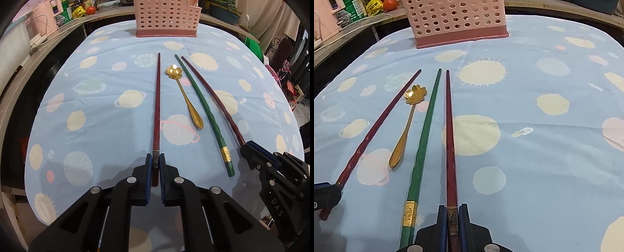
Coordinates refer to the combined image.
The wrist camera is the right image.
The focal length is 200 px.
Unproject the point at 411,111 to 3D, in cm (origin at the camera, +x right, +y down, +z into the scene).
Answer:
(-6.5, -1.8, 21.6)

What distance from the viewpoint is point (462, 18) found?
1.072 feet

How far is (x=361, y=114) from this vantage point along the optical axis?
234 mm

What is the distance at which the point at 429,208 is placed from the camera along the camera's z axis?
129mm

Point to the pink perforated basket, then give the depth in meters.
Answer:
(457, 11), 0.317 meters

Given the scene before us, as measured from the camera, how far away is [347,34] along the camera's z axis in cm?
45.3

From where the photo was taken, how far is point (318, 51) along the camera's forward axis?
41.5 cm

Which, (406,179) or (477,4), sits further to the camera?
(477,4)

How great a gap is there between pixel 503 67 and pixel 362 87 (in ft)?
0.745

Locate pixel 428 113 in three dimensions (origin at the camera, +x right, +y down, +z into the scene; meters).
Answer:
(-0.043, -0.014, 0.207)

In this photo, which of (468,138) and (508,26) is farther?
(508,26)

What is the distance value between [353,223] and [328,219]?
3.4 centimetres

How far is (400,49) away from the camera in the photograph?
39.9 centimetres

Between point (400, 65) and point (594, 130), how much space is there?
0.307 m

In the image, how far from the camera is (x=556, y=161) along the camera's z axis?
0.469 feet

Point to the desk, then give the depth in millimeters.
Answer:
(563, 157), 145 millimeters

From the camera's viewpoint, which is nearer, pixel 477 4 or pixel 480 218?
pixel 480 218

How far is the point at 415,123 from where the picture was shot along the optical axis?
19.9 cm

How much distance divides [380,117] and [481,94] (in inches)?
4.74
